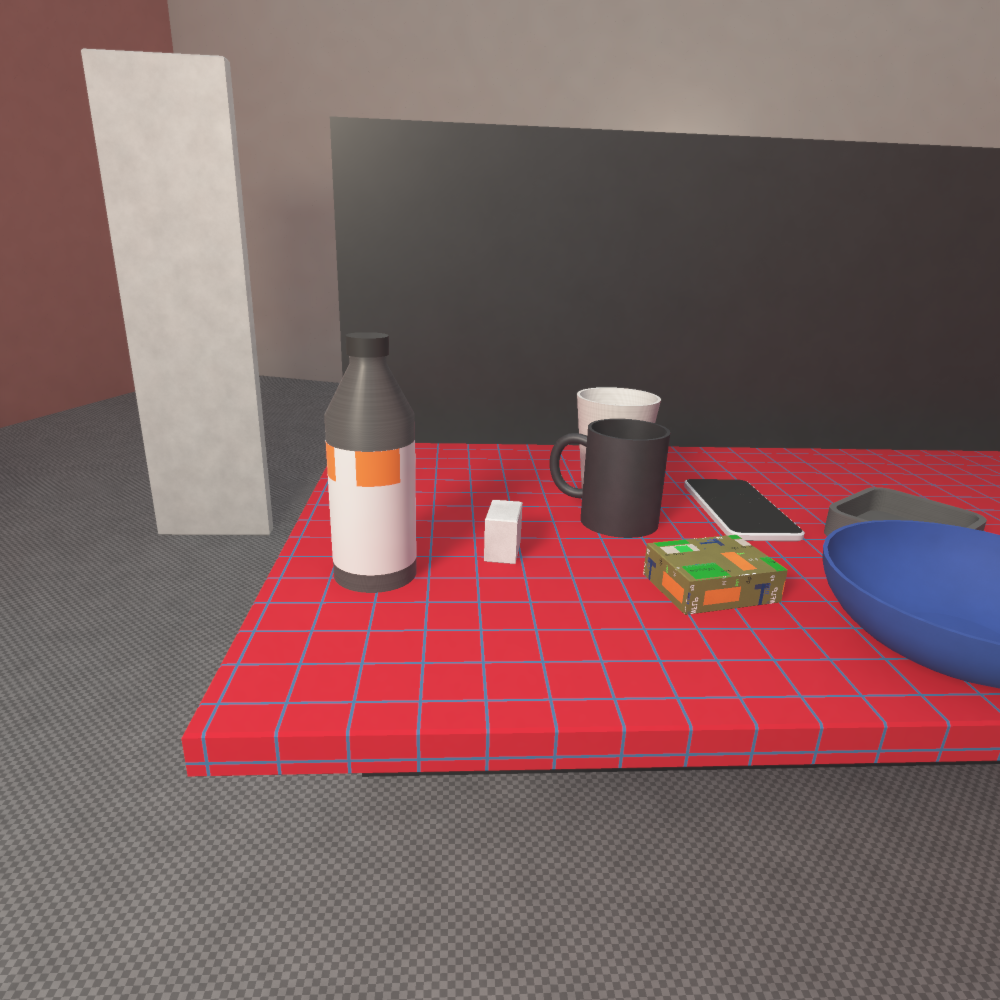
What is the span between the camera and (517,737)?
386mm

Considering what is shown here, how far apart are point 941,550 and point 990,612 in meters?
0.057

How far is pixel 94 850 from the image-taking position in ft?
3.521

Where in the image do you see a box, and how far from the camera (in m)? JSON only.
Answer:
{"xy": [714, 574], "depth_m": 0.507}

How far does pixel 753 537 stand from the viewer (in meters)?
0.634

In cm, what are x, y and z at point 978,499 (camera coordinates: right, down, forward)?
(52.9, -0.1, 76.3)

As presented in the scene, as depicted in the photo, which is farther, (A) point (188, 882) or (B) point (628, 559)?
(A) point (188, 882)

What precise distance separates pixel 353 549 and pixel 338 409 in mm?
104

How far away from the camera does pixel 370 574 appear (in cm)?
51.7

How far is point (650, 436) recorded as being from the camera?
0.661 meters

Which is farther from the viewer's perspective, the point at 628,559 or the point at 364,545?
the point at 628,559

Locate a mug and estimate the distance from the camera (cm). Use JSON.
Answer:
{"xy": [618, 475], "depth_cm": 61.4}

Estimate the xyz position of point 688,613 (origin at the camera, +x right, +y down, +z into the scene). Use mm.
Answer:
(139, 83, 507)

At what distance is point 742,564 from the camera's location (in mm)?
524

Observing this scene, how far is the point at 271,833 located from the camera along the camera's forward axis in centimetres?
111.4

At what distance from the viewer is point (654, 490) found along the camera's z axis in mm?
626

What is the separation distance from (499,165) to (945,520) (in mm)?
662

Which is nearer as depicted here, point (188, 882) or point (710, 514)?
point (710, 514)

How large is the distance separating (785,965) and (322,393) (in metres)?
3.630
